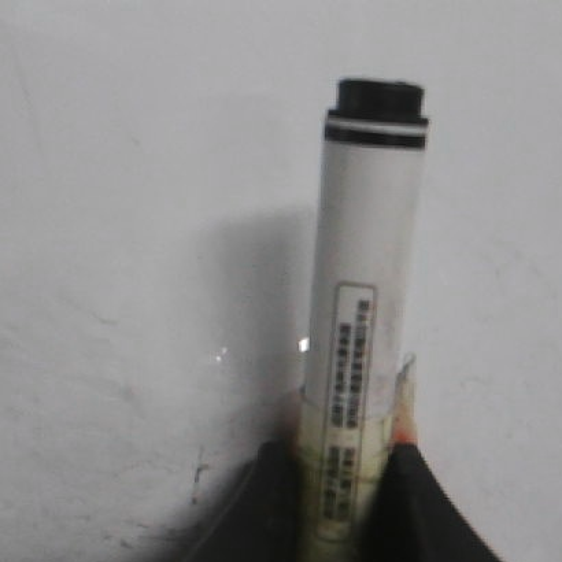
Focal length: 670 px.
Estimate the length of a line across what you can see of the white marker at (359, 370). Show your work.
True span ~ 1.4 cm
Opposite edges: (306, 366), (394, 374)
Apparent span = sqrt((394 - 306)**2 + (374 - 366)**2) = 88 px
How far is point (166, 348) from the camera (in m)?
0.128
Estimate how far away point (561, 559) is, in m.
0.161
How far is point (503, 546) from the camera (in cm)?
15.6
